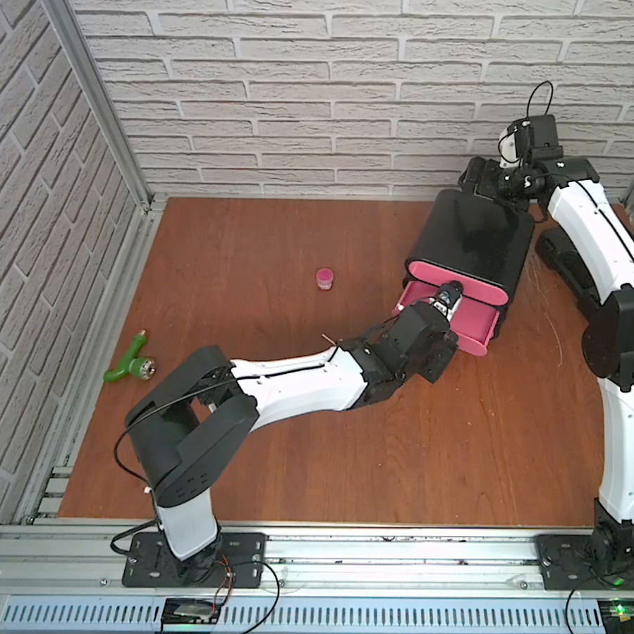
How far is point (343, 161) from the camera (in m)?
1.18
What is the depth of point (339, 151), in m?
1.16
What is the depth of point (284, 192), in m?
1.26
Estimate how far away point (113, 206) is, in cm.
114.2
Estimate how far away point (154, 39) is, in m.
0.96
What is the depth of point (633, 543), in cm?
65.3
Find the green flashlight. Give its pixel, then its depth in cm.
(131, 361), 93.0 cm
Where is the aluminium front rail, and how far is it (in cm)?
(310, 565), 76.7 cm
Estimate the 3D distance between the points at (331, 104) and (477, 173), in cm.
36.2
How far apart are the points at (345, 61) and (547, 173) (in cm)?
48.7
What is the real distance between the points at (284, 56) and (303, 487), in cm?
78.1
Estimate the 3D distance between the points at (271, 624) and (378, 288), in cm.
59.0
